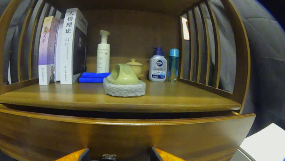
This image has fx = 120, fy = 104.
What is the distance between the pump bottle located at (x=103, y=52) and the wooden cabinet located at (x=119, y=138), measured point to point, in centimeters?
The distance is about 36.0 centimeters.
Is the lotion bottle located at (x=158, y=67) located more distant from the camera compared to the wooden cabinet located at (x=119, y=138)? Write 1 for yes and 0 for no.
1
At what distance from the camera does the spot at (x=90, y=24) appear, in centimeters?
46.6 centimeters.
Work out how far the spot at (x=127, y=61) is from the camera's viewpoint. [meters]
About 0.508 meters.
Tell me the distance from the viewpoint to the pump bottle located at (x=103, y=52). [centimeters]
That's 40.6 centimeters.
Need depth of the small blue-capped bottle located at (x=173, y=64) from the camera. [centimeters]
Roughly 44.4 centimeters from the viewpoint.
